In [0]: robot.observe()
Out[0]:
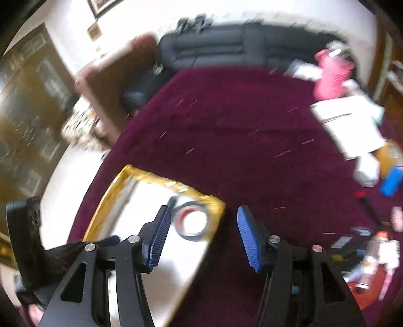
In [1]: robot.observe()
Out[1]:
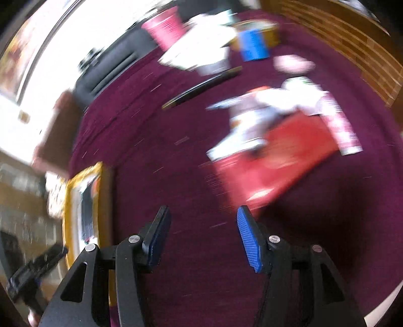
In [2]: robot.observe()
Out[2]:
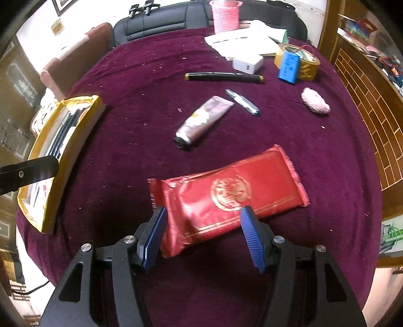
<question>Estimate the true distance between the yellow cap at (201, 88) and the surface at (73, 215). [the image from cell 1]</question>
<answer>43.8 cm</answer>
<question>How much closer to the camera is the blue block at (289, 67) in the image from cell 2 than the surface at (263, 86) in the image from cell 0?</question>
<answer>17.5 cm</answer>
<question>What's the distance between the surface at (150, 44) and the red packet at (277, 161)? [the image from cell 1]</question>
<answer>135.5 cm</answer>
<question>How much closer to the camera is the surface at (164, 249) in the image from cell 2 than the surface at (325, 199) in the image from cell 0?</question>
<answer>5.5 cm</answer>
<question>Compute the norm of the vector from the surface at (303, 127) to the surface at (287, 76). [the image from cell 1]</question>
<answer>12.3 cm</answer>
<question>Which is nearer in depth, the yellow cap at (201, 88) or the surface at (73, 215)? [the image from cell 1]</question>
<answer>the yellow cap at (201, 88)</answer>
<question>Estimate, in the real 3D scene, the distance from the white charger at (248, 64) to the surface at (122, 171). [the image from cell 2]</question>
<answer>28.8 cm</answer>
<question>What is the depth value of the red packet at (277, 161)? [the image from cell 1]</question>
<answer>15.2 cm</answer>
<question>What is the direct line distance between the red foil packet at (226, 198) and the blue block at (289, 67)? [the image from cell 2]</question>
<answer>27.3 cm</answer>
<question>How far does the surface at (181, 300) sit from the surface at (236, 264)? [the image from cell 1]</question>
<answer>10.5 cm</answer>
